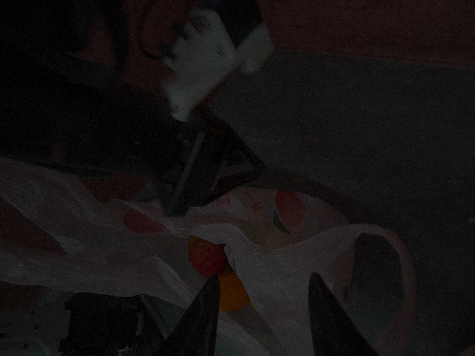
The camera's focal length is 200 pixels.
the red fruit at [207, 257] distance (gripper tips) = 28.0 centimetres
